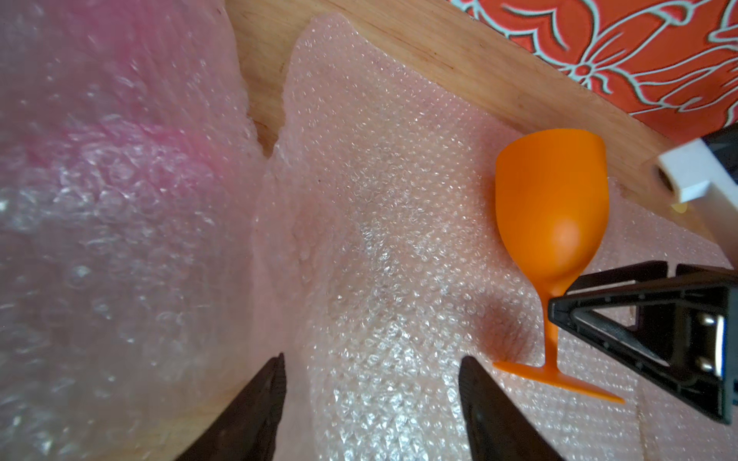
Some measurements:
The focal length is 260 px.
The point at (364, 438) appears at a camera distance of 0.158 m.
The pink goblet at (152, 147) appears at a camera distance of 0.099 m.
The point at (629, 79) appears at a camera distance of 0.417 m.
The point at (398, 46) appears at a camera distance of 0.262 m.
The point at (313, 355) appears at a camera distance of 0.159 m.
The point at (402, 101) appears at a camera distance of 0.240 m.
